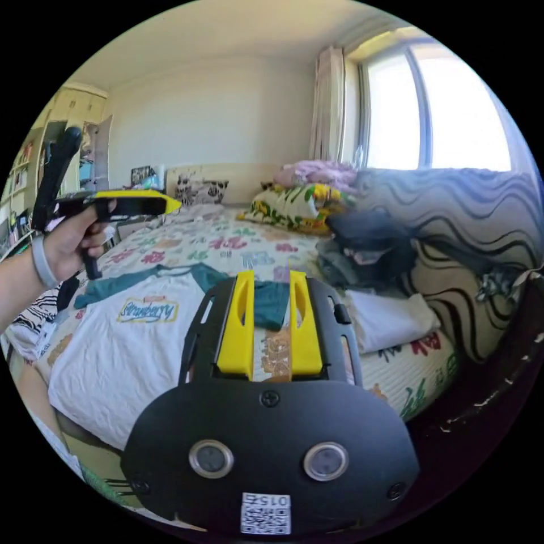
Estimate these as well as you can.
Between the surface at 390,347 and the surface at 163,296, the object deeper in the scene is the surface at 163,296.
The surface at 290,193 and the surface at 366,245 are 83.8 cm apart.
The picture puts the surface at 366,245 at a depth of 48.8 cm.
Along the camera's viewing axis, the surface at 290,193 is 111.4 cm out.
